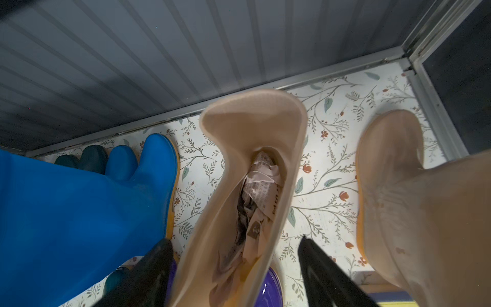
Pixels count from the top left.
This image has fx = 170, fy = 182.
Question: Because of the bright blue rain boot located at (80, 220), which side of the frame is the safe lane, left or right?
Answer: right

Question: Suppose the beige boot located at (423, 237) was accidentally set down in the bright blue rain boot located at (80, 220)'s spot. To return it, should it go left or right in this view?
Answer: right

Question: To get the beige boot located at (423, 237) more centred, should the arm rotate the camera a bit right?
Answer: yes

